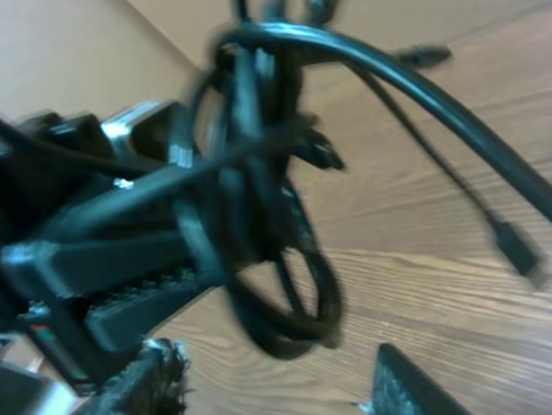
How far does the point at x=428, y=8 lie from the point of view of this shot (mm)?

Somewhere near 628 mm.

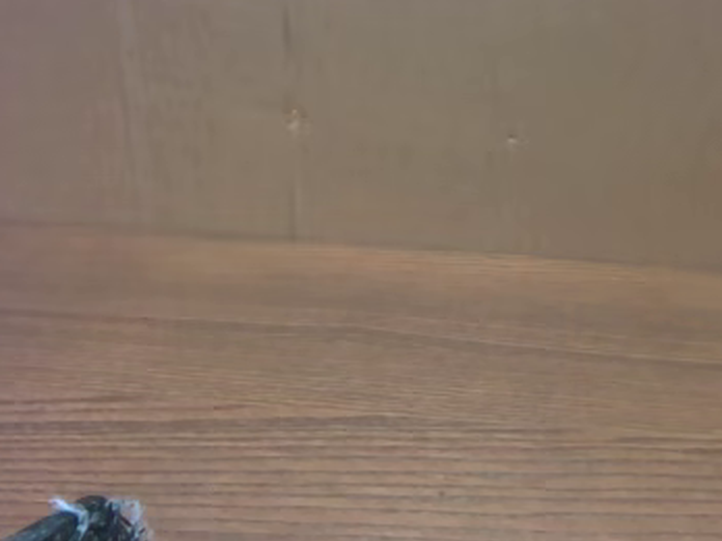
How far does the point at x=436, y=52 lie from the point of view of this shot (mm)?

Somewhere near 561 mm.

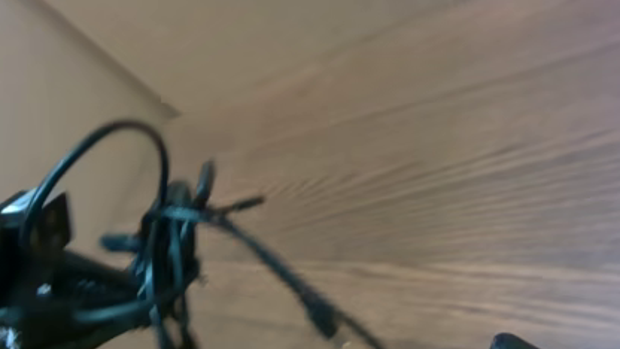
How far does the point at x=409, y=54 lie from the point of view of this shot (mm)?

Somewhere near 651 mm.

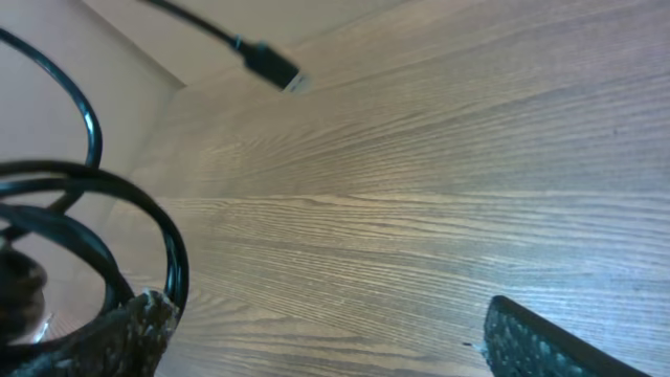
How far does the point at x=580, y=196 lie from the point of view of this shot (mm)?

Somewhere near 293 mm.

